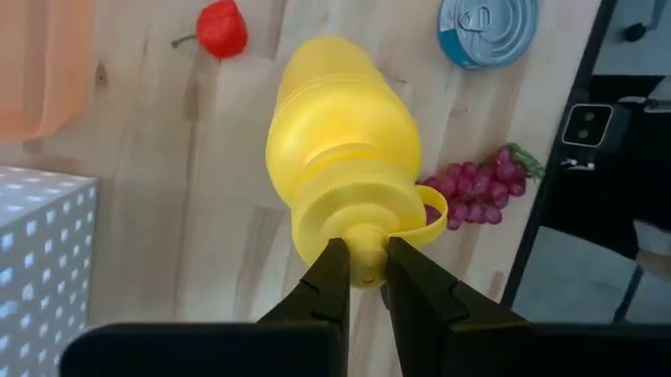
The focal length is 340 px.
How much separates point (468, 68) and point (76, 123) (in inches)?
13.49

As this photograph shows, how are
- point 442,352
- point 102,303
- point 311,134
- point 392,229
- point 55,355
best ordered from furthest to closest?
point 102,303
point 55,355
point 311,134
point 392,229
point 442,352

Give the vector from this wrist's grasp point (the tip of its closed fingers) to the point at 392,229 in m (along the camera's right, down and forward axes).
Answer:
(0.007, -0.007, 0.001)

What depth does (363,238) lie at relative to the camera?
0.343 feet

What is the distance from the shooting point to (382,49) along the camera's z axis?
30.9 centimetres

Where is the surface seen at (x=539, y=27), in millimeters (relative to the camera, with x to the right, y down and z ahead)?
(205, -168, 343)

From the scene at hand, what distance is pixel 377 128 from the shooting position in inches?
5.41

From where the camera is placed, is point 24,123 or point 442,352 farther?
point 24,123

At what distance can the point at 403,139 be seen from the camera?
0.466 feet

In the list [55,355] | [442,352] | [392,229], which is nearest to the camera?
[442,352]

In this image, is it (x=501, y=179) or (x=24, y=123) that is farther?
(x=501, y=179)

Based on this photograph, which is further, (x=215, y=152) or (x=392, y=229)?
(x=215, y=152)

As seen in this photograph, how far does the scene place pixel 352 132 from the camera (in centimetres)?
13.6

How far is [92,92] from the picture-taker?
0.852 feet

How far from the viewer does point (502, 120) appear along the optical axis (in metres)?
0.359

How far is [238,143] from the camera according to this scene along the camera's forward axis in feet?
0.973

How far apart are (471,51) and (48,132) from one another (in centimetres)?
32.6

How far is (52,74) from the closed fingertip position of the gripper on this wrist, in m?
0.219

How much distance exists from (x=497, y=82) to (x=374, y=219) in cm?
30.7

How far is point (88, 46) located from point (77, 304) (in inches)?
7.94

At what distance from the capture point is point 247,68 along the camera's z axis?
28.4 centimetres

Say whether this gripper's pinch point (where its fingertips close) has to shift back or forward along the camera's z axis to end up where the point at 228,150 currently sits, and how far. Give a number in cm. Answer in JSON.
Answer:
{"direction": "forward", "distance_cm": 18.6}

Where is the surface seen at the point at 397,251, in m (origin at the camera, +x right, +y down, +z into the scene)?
(0.016, 0.017, 0.094)

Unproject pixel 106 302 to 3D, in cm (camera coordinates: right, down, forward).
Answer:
(-20.8, 9.9, 30.1)

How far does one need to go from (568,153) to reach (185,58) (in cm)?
39.4

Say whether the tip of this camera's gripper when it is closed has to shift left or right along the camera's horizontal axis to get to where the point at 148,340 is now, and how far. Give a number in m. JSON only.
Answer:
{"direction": "left", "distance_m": 0.030}

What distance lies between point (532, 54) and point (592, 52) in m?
0.080
